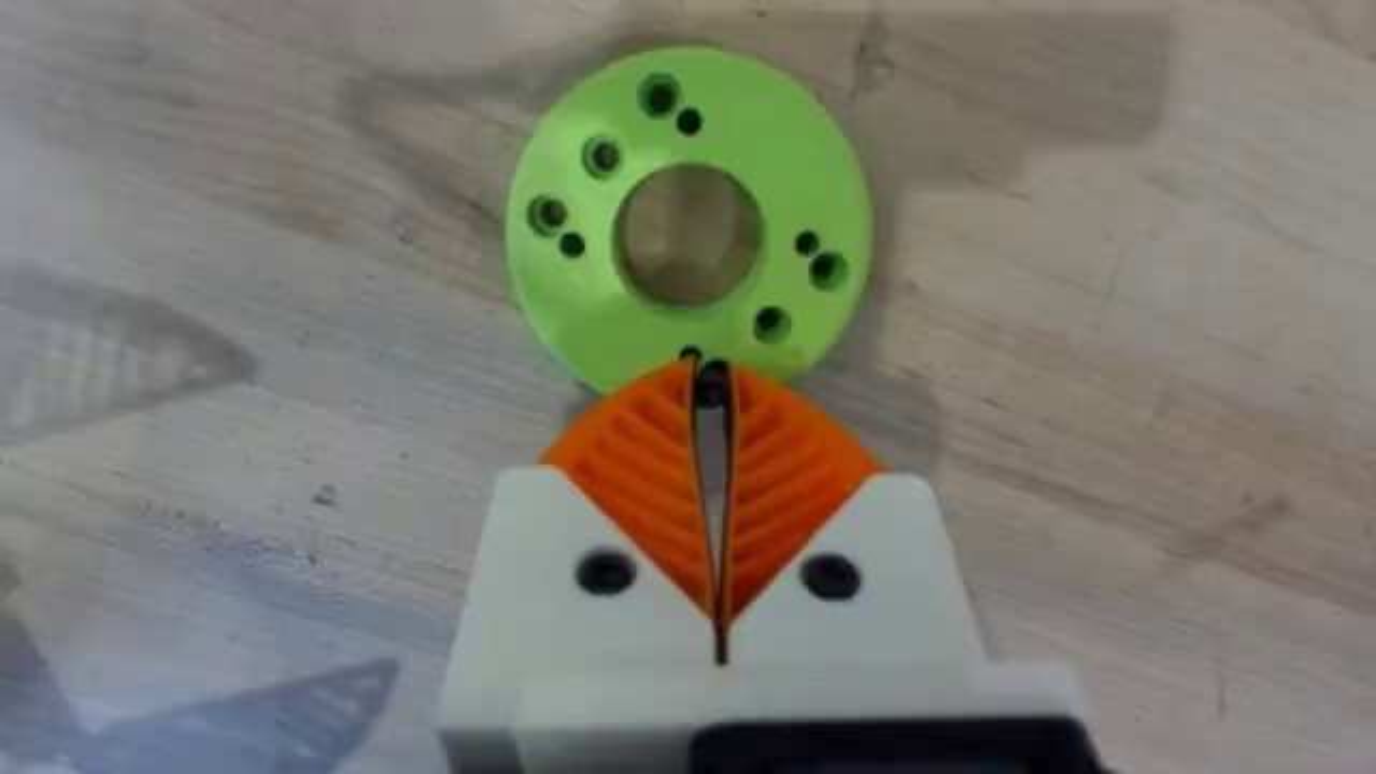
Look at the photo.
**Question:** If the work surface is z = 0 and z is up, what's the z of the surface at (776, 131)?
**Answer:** Its height is 0.8 inches.

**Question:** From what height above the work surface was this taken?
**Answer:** It's 8.3 inches up.

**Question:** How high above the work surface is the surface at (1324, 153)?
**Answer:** It's 0.0 inches up.

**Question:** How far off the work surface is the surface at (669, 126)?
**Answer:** Its height is 0.8 inches.

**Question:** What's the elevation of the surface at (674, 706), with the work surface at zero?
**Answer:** Its height is 5.6 inches.

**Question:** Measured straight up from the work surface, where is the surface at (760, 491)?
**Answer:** It's 3.4 inches up.

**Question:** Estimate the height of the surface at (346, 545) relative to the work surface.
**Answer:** It's 0.0 inches up.

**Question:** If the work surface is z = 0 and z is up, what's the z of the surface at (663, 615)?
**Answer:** It's 4.7 inches up.

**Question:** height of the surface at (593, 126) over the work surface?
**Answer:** Its height is 0.8 inches.

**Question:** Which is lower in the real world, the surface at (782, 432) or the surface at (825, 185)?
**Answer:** It's the surface at (825, 185).

